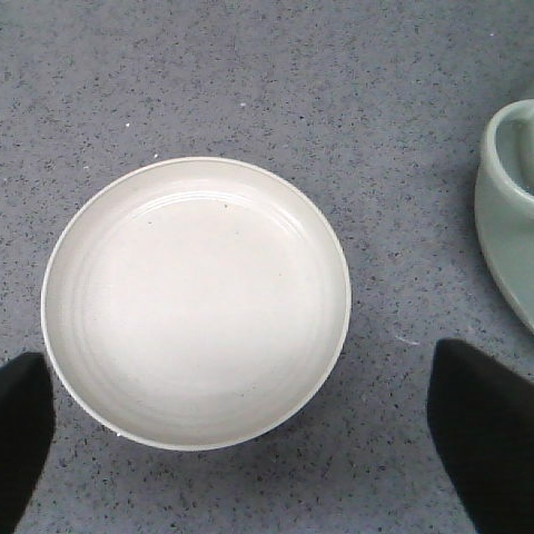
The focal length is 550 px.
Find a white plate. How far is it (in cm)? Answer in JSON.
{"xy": [197, 294], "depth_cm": 37.0}
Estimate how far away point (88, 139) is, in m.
0.434
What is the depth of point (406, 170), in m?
0.423
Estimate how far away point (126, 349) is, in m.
0.354
